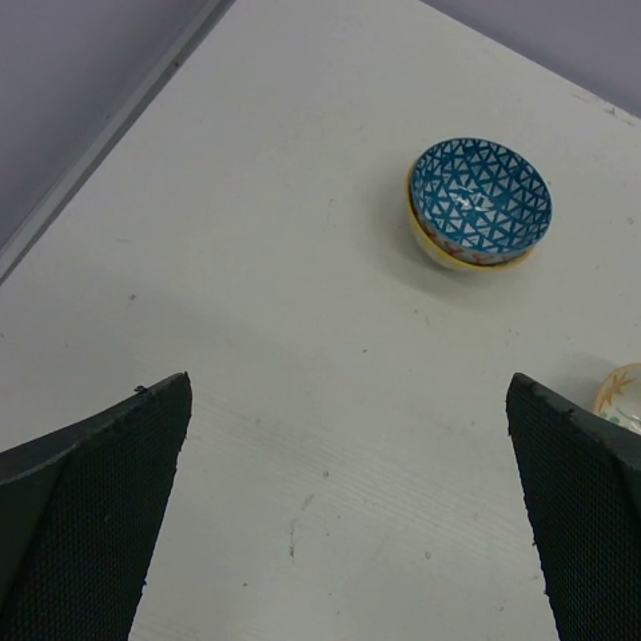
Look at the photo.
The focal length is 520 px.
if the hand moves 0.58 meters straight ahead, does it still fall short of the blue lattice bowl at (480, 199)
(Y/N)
N
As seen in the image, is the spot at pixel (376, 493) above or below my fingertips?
below
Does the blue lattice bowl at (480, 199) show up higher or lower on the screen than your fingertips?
higher
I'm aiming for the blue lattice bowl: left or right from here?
right
